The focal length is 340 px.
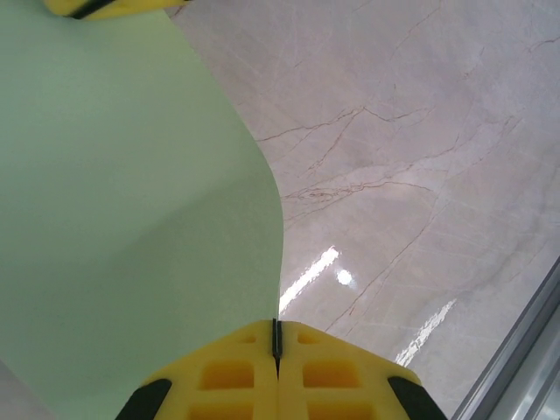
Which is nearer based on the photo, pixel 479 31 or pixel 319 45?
pixel 319 45

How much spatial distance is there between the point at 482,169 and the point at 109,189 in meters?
0.195

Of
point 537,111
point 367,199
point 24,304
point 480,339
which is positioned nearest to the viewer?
point 24,304

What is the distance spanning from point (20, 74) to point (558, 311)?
1.007ft

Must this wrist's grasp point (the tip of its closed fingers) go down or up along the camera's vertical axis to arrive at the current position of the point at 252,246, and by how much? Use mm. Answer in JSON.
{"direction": "up", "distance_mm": 21}

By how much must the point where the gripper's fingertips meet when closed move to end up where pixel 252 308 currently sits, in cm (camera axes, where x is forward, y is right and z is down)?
(4.9, -1.0, 0.5)

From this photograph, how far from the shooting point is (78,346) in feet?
0.368

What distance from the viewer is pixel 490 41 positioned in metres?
0.203

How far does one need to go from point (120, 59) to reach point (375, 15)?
12.2 centimetres

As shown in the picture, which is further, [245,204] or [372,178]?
[372,178]

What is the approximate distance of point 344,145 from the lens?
0.158 meters

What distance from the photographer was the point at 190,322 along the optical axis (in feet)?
0.427

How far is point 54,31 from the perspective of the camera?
10.9 centimetres

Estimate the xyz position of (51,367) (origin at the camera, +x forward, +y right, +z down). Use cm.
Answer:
(10.9, -7.2, 5.0)

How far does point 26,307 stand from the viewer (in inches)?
4.14

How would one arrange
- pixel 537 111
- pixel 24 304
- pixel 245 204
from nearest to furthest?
pixel 24 304 → pixel 245 204 → pixel 537 111

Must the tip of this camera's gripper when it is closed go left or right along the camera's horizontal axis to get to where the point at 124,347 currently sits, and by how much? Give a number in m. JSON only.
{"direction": "left", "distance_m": 0.053}

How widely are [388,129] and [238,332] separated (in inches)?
5.08

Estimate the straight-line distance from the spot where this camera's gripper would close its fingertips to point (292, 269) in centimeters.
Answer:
5.5

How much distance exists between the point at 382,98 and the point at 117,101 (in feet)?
0.393

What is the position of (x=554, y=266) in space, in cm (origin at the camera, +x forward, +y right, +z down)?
(22.4, 18.4, 3.7)

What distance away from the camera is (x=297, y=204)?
148 mm

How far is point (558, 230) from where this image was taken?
8.94 inches

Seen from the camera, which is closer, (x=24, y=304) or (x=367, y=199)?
(x=24, y=304)

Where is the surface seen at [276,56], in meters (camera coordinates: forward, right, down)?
(0.145, 0.001, -0.065)

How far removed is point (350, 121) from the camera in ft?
0.524

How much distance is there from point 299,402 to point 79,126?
0.107 metres
